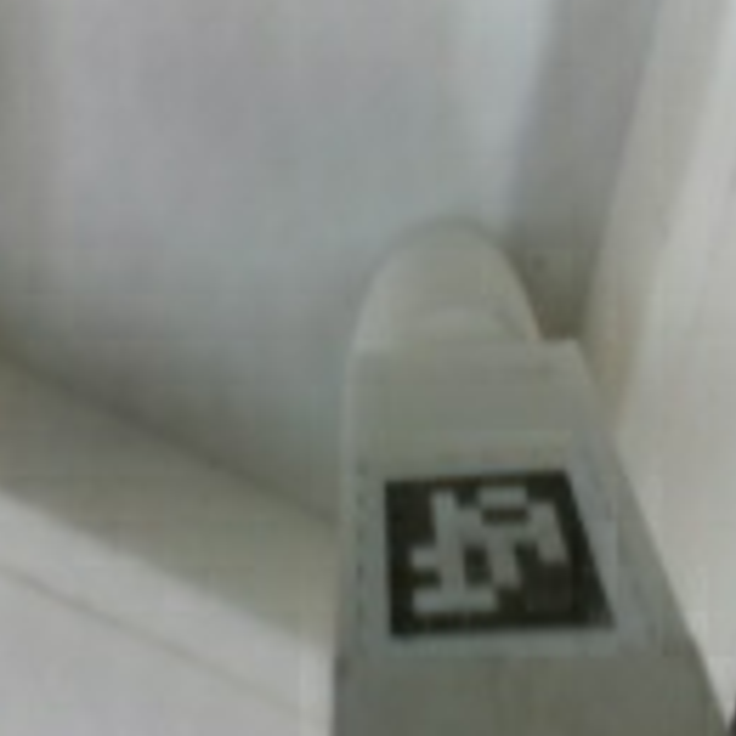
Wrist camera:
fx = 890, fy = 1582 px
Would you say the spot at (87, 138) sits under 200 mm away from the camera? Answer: yes
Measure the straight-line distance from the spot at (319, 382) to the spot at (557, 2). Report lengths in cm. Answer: 5.1 cm
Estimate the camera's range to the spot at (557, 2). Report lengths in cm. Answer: 14.0 cm
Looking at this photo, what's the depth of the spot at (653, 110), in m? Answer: 0.134 m
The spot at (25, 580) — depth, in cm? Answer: 13.2 cm
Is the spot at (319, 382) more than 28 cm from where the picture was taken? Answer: no
